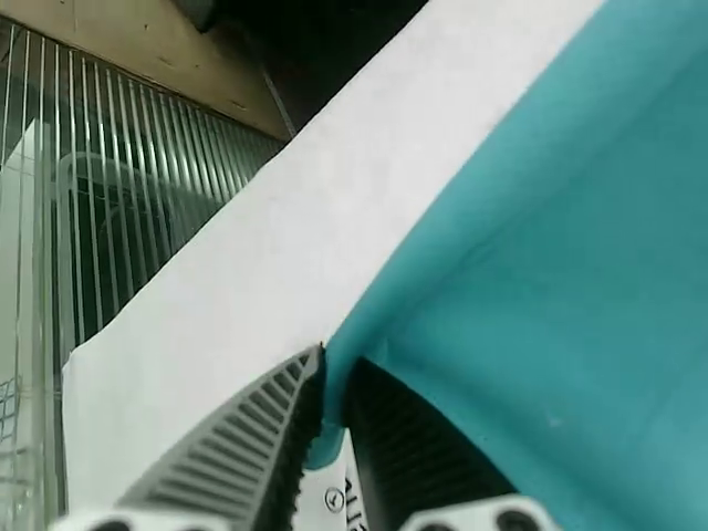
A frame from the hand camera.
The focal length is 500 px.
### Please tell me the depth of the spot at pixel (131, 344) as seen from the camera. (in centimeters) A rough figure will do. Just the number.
45

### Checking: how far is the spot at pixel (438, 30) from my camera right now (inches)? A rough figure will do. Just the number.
12

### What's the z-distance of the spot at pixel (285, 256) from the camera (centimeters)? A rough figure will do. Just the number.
35

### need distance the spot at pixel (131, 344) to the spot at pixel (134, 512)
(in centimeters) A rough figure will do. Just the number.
42

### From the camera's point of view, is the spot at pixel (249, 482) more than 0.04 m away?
yes

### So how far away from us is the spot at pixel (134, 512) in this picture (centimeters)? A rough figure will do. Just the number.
8

